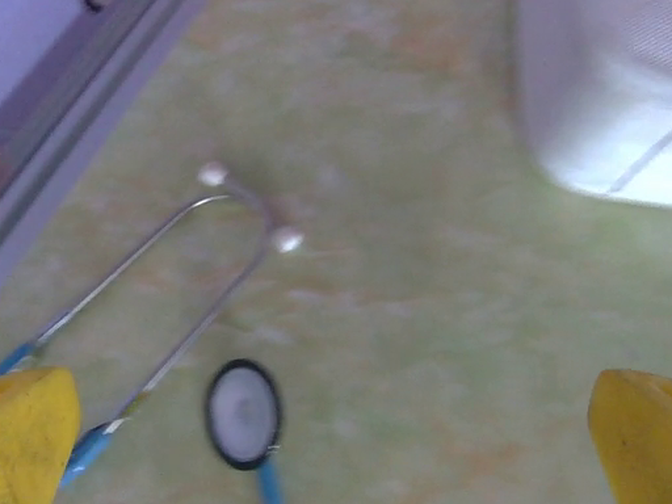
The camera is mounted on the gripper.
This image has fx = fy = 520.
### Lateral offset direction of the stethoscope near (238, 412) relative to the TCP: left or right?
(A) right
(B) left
(B) left

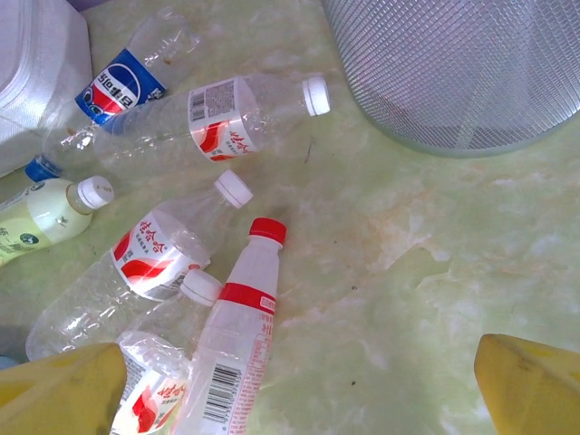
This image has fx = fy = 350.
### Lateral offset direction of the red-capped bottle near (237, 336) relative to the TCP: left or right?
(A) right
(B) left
(B) left

